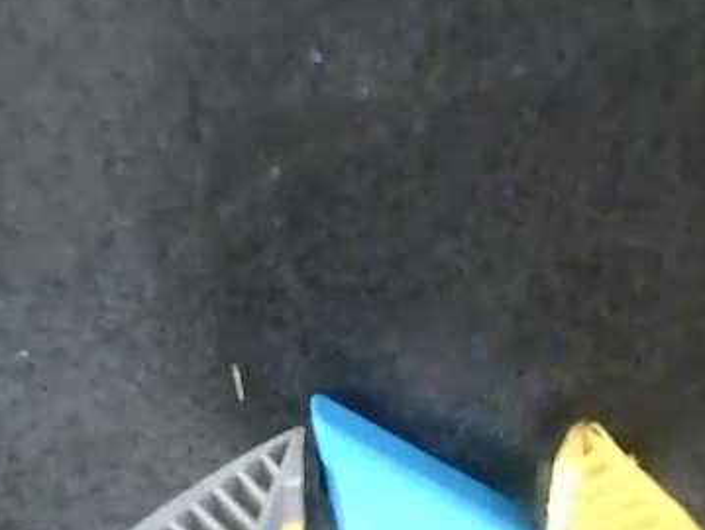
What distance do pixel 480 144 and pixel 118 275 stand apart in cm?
4.4

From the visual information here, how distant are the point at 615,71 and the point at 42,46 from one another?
0.197 feet

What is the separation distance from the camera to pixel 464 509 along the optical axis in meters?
0.108

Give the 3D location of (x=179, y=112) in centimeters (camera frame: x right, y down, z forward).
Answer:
(-1.9, -1.6, 9.8)

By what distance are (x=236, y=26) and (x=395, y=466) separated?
0.175 ft

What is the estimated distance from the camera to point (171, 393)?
0.361 feet

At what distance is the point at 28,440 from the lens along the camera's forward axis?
11.2 centimetres

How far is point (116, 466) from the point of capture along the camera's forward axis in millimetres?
114

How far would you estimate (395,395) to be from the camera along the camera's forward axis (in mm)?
110

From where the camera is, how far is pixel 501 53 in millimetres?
95

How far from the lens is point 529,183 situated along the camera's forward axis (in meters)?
0.100

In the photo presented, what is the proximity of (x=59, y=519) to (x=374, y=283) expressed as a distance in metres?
0.053

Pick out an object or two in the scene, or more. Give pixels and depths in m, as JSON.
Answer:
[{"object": "small pale fleck", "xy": [236, 377], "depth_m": 0.109}]

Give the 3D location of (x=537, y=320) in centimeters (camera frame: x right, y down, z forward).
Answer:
(2.2, 0.7, 10.6)

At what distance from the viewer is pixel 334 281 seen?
0.105 m
